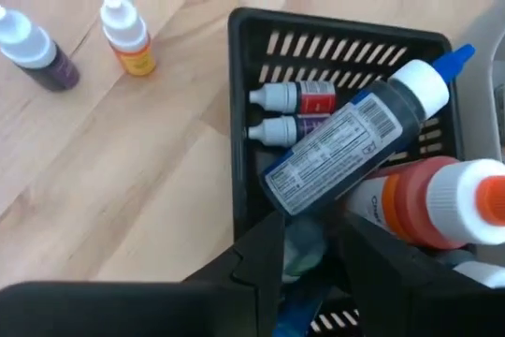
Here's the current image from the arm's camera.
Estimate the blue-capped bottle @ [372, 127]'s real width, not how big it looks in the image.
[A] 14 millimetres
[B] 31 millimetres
B

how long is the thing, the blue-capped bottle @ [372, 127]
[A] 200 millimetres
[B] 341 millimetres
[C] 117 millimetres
C

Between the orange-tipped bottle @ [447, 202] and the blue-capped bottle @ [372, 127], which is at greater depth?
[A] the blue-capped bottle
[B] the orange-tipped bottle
A

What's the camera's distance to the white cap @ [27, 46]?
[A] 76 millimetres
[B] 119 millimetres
B

